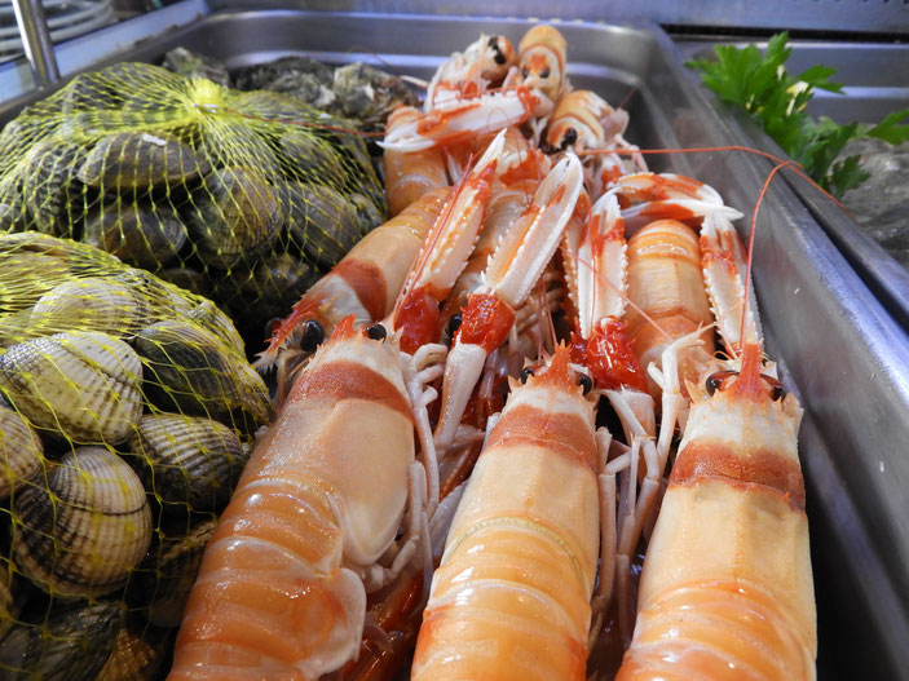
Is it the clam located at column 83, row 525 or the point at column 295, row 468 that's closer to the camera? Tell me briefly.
Going with the clam located at column 83, row 525.
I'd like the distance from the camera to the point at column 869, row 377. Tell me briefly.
Approximately 22cm.
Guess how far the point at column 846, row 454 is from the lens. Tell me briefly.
Looks like 23cm.
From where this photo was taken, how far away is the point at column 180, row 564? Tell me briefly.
21cm or so.
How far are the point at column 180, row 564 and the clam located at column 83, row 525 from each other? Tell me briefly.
It's about 3cm.
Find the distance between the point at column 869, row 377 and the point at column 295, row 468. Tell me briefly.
They're about 16cm apart.
